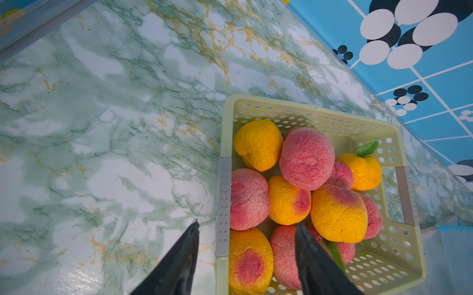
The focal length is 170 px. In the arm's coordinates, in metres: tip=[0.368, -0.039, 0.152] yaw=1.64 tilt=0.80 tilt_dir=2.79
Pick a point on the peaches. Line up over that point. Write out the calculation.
Peaches: at (249, 199)
Going straight down, the gripper lands at: (217, 214)
Error right in the picture ≈ 0.044 m
Error up in the picture ≈ 0.009 m
Picture right, in the arm's axes = (cos(yaw), sin(yaw)) = (cos(1.64), sin(1.64)) = (-0.069, 0.998)
Picture up, in the arm's axes = (-sin(yaw), cos(yaw)) = (-0.998, -0.069)
Move = error right · picture right + error up · picture up = 0.044 · (-0.069, 0.998) + 0.009 · (-0.998, -0.069) = (-0.012, 0.043) m
Goal = tip + move = (0.368, -0.039) + (-0.012, 0.043) = (0.356, 0.004) m
Distance to move = √((-0.012)² + 0.043²) = 0.045 m
Lined up to begin with (within 0.02 m)? 0.045 ≥ 0.02, so no
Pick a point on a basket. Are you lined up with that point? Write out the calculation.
Basket: at (307, 107)
Going straight down, the gripper lands at: (217, 214)
Error right in the picture ≈ 0.115 m
Error up in the picture ≈ 0.117 m
Picture right, in the arm's axes = (cos(yaw), sin(yaw)) = (cos(1.64), sin(1.64)) = (-0.069, 0.998)
Picture up, in the arm's axes = (-sin(yaw), cos(yaw)) = (-0.998, -0.069)
Move = error right · picture right + error up · picture up = 0.115 · (-0.069, 0.998) + 0.117 · (-0.998, -0.069) = (-0.125, 0.107) m
Goal = tip + move = (0.368, -0.039) + (-0.125, 0.107) = (0.243, 0.068) m
Distance to move = √((-0.125)² + 0.107²) = 0.165 m
Lined up (within 0.02 m)? 0.165 ≥ 0.02, so no
